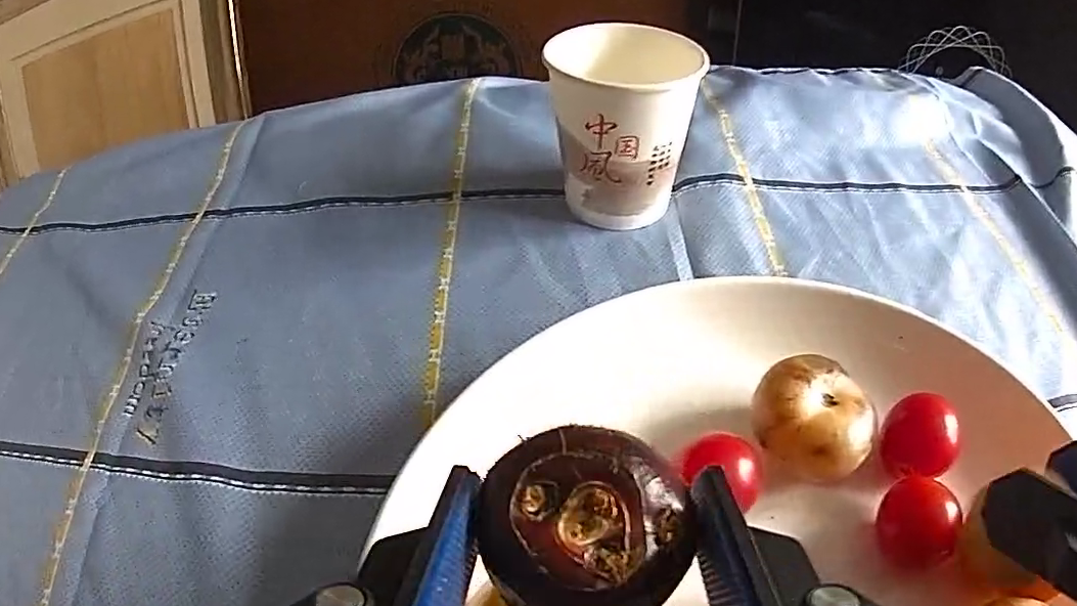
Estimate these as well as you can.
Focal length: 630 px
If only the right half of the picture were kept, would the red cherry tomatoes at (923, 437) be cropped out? no
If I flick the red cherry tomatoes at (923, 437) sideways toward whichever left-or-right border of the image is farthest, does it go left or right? left
